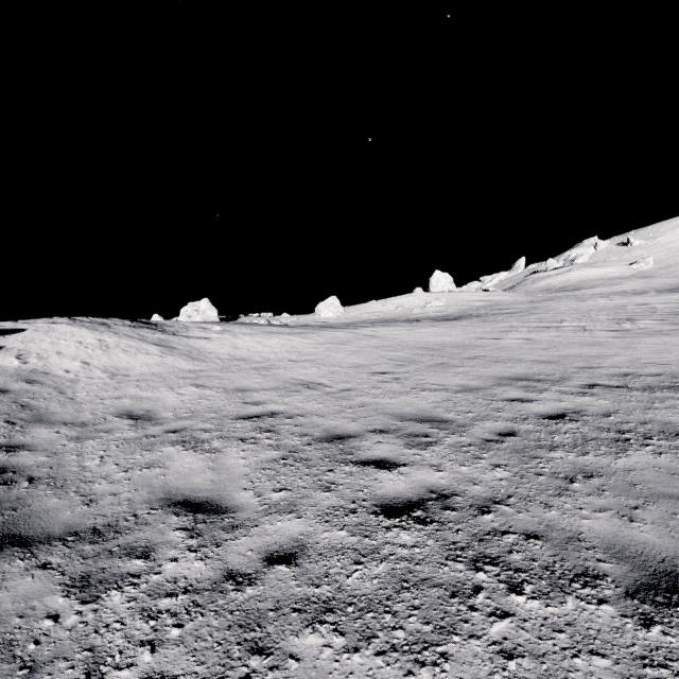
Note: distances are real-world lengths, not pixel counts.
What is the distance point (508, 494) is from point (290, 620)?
8.93 ft

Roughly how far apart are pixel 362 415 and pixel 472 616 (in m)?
4.53

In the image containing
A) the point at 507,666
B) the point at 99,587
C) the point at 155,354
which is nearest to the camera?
the point at 507,666

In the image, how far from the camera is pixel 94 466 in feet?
16.6

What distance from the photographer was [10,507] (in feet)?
12.8

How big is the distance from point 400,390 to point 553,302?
3022 cm

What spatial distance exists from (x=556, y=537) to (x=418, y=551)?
1288 millimetres

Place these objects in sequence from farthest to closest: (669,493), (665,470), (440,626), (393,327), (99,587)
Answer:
(393,327)
(665,470)
(669,493)
(99,587)
(440,626)

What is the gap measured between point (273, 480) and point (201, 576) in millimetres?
1586

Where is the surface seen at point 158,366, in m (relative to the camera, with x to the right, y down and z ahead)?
(-6.02, 0.90, 11.30)

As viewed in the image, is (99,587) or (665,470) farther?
(665,470)

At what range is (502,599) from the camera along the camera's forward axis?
99.0 inches

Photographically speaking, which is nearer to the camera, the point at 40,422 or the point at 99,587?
the point at 99,587

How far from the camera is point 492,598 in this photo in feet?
8.30

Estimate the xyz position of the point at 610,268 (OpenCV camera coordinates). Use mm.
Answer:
(60232, -15677, 75438)

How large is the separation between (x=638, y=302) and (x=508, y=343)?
19.9m

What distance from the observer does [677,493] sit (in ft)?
12.0

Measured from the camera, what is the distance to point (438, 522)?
11.4ft

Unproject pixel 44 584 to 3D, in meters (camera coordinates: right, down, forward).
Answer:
(-2.47, 2.05, 2.84)

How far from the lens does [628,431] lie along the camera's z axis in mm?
5391

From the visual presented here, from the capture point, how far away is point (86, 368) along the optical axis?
10.4 m

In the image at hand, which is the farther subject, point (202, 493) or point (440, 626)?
point (202, 493)

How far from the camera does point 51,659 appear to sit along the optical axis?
223cm
